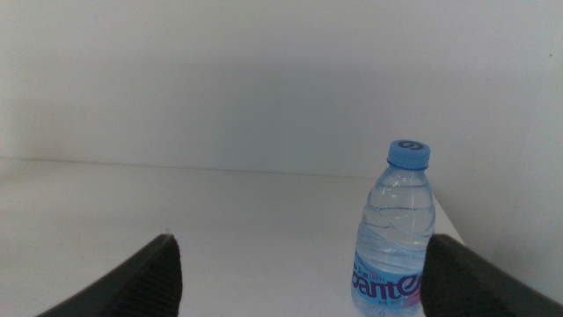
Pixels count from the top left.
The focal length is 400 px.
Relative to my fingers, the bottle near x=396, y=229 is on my right.
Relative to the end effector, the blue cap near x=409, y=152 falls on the right.
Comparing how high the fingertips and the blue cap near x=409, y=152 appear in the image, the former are lower.
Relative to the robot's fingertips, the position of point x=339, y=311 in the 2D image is lower.
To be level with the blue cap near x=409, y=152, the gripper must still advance 192 mm.
